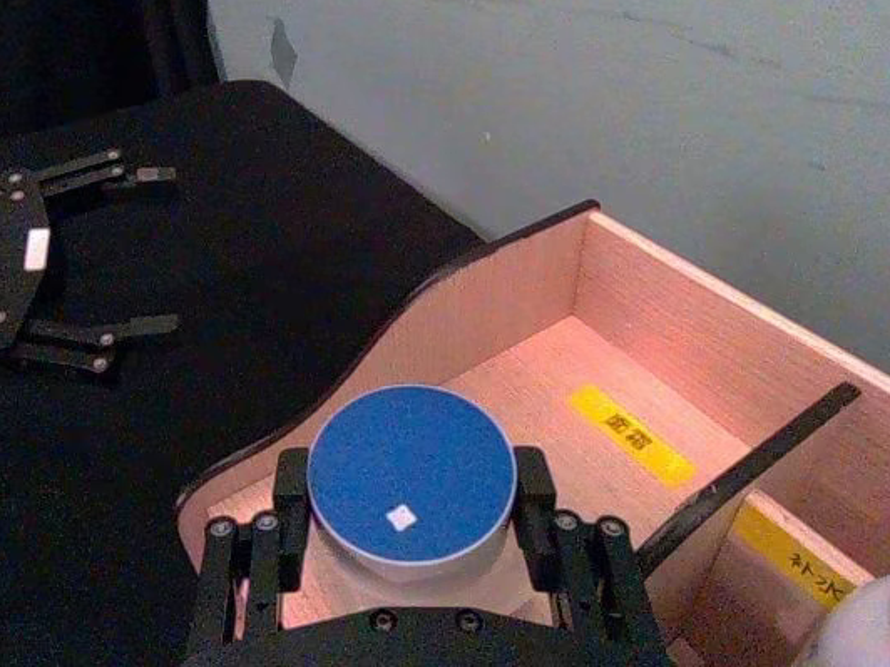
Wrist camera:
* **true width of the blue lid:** 4.7 cm
